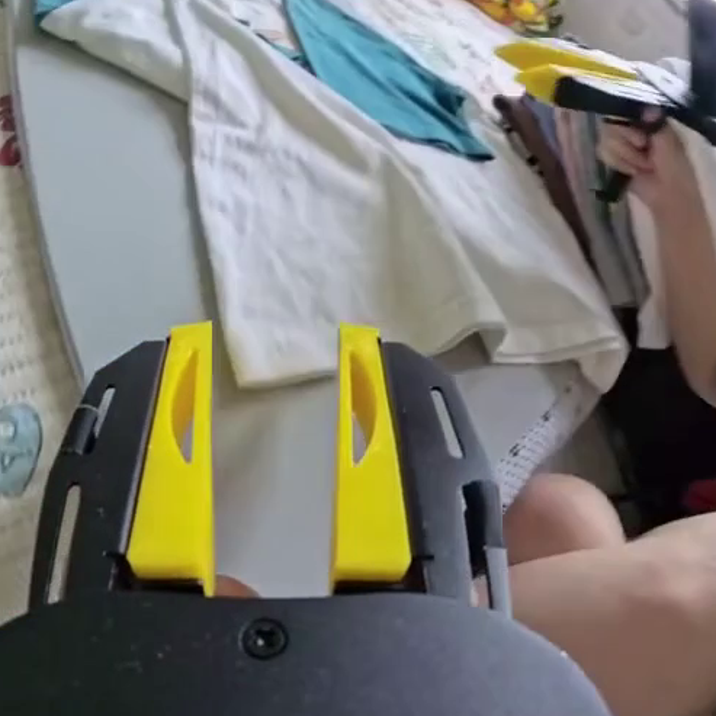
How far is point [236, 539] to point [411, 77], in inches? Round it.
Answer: 19 inches.
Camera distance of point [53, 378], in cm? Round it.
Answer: 15 centimetres.
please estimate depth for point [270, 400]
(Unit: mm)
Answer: 192 millimetres.
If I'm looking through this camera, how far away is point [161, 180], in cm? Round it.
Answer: 20 centimetres.
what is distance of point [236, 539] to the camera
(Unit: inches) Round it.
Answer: 6 inches.
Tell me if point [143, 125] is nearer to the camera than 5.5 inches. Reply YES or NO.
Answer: NO.
